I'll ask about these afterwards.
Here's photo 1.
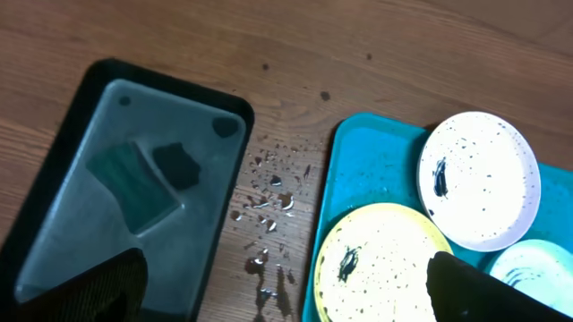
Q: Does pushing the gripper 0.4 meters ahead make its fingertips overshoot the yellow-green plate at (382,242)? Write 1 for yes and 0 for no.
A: 1
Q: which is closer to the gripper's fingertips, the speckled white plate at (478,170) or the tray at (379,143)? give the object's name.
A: tray
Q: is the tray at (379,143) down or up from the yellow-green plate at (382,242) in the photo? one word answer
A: up
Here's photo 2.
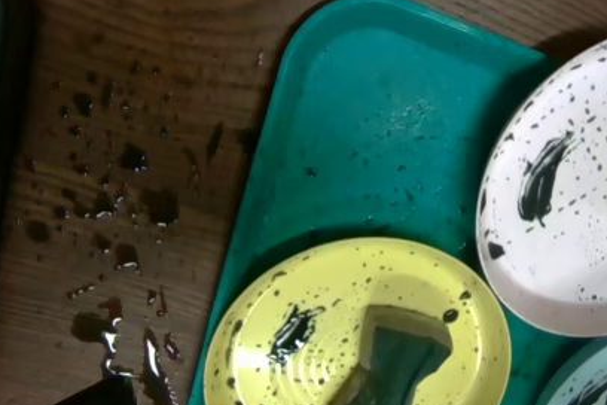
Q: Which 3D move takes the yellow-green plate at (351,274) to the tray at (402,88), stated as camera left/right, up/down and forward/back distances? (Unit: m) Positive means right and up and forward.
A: [0.028, 0.102, -0.029]
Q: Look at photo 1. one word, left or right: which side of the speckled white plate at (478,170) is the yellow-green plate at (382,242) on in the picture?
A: left
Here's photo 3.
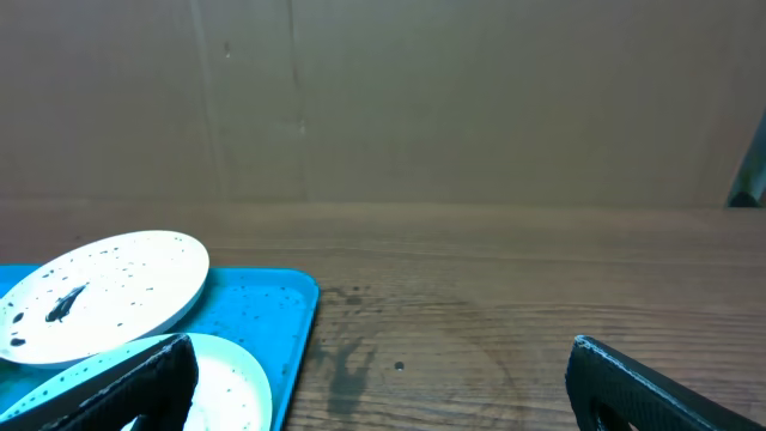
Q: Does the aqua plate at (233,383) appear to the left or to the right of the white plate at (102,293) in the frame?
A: right
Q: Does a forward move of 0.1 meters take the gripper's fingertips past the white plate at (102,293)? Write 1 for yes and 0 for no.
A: 0
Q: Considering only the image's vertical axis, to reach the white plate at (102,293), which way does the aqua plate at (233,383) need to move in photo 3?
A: up
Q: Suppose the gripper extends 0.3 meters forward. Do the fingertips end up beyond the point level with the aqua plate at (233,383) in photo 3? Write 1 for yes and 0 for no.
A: 1
